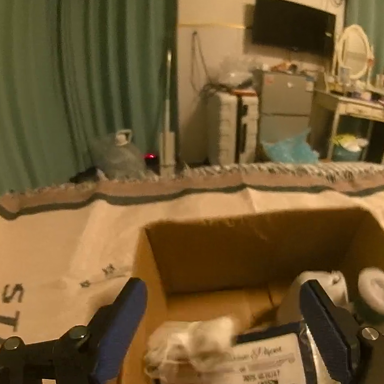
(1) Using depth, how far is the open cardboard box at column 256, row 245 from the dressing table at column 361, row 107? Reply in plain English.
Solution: I get 1.92 meters.
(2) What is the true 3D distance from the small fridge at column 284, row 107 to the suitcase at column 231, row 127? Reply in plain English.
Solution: Just about 0.40 meters.
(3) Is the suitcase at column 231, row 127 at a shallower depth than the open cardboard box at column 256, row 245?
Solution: nope
